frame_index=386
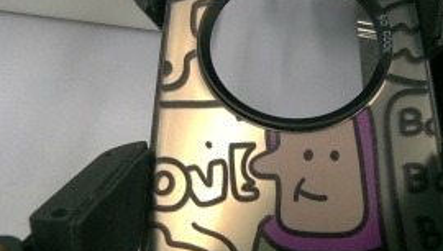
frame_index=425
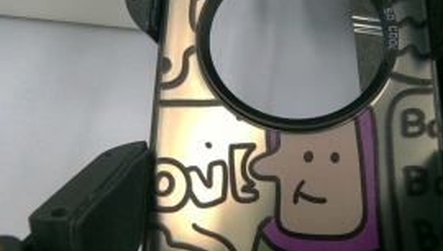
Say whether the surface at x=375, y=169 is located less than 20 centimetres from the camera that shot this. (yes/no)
yes
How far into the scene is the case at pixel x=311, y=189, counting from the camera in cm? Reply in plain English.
From the lens, the case at pixel x=311, y=189 is about 8 centimetres away.
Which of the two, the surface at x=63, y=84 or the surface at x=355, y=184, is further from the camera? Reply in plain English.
When the surface at x=63, y=84 and the surface at x=355, y=184 are compared by camera distance, the farther is the surface at x=63, y=84.
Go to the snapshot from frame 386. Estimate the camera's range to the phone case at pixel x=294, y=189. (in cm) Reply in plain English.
The phone case at pixel x=294, y=189 sits 8 centimetres from the camera.
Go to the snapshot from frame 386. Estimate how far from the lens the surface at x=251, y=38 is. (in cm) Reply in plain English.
The surface at x=251, y=38 has a depth from the camera of 10 centimetres.
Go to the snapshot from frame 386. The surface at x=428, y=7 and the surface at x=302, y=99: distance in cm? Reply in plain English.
Taking depth into account, the surface at x=428, y=7 and the surface at x=302, y=99 are 5 centimetres apart.
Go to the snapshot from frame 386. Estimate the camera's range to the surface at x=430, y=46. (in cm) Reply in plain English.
In camera coordinates, the surface at x=430, y=46 has a depth of 9 centimetres.
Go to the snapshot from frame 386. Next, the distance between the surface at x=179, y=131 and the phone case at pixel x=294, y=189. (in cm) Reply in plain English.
The actual distance between the surface at x=179, y=131 and the phone case at pixel x=294, y=189 is close to 3 centimetres.
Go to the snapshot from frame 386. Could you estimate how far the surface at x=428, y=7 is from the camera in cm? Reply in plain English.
The depth of the surface at x=428, y=7 is 10 centimetres.
